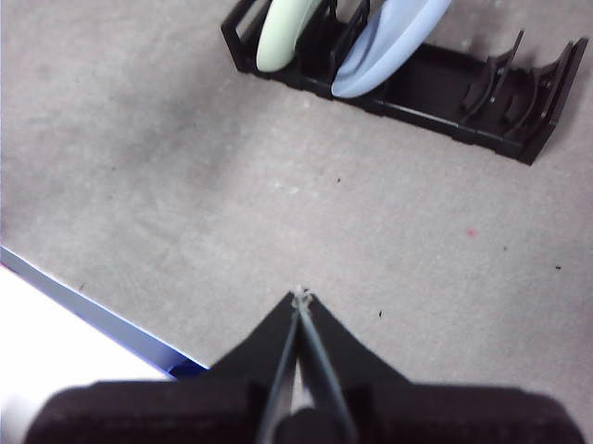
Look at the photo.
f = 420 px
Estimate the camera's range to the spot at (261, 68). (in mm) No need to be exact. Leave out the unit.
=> 501
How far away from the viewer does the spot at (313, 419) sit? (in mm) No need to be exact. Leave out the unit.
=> 74
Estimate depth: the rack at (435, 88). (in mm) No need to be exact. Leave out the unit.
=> 524
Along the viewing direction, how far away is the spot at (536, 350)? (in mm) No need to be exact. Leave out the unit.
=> 402
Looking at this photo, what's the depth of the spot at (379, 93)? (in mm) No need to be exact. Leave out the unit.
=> 509
